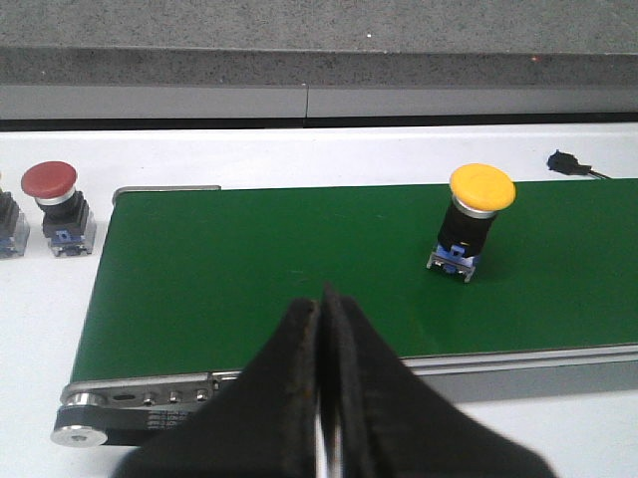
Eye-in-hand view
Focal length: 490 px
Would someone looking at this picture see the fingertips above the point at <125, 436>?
Yes.
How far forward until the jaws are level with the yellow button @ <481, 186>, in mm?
Still 180 millimeters.
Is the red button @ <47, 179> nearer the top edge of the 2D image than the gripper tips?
Yes.
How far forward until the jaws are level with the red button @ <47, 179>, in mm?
Still 256 millimeters.
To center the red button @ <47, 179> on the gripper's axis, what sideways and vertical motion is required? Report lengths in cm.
Go 19.6 centimeters left and 2.9 centimeters down.
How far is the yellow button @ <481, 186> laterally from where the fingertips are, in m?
For the yellow button @ <481, 186>: 0.099 meters right.
